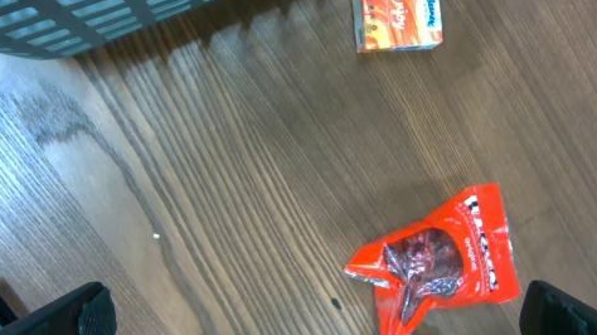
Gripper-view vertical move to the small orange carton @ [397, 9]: up
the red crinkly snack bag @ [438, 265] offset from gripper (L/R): right 10.3cm
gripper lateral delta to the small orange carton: right 6.9cm
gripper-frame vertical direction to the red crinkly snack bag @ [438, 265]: down
